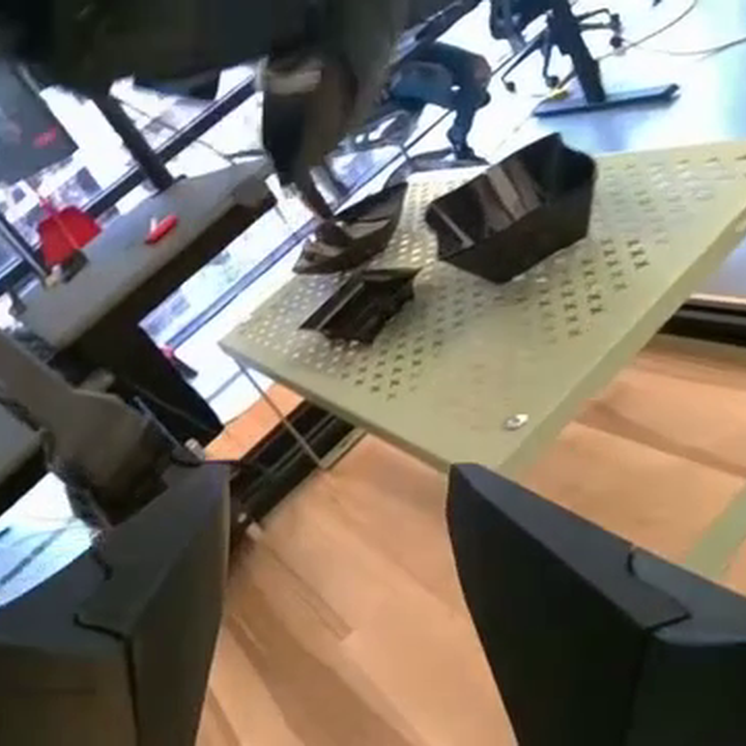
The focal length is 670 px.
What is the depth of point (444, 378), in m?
0.326
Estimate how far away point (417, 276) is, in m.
0.427
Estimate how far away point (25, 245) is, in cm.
327.6
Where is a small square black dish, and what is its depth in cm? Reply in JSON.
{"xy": [351, 318], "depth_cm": 41.5}
